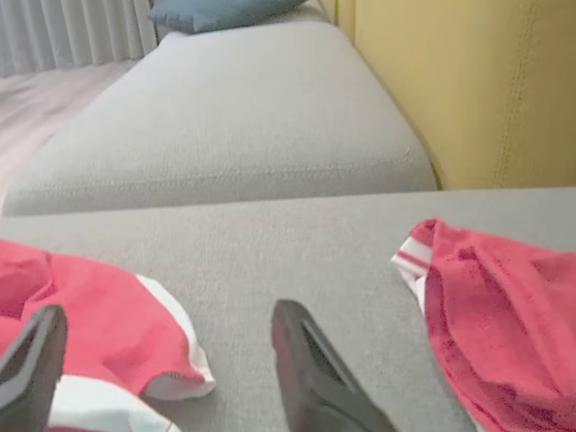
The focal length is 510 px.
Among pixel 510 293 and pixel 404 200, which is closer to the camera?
pixel 510 293

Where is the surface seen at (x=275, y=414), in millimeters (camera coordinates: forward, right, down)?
(217, -5, 86)

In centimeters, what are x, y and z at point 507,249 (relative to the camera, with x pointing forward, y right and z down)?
(28.0, 10.4, 1.8)

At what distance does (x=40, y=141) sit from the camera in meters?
2.023

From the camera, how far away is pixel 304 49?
1131 mm

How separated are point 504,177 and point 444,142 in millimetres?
102

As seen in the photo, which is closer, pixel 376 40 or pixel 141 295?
pixel 141 295

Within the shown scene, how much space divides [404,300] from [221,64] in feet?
2.807

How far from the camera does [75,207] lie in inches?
24.14

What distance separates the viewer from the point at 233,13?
161.5 cm

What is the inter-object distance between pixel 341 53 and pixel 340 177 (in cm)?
57.1

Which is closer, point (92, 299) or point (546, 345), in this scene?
point (546, 345)

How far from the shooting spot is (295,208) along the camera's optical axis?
42.8 centimetres

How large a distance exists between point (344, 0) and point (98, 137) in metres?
1.175

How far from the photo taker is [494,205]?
414mm

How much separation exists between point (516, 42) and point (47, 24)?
381.7 cm

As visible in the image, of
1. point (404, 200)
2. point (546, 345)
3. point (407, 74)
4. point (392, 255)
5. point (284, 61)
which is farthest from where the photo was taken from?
point (284, 61)

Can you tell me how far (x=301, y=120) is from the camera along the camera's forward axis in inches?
27.34

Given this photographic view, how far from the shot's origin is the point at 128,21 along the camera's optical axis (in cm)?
360.4

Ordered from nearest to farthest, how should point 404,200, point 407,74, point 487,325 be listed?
point 487,325
point 404,200
point 407,74

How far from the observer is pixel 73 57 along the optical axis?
12.091 ft

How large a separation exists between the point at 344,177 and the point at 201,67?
1.826 ft

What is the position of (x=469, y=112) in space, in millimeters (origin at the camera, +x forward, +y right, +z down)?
(605, 183, -105)
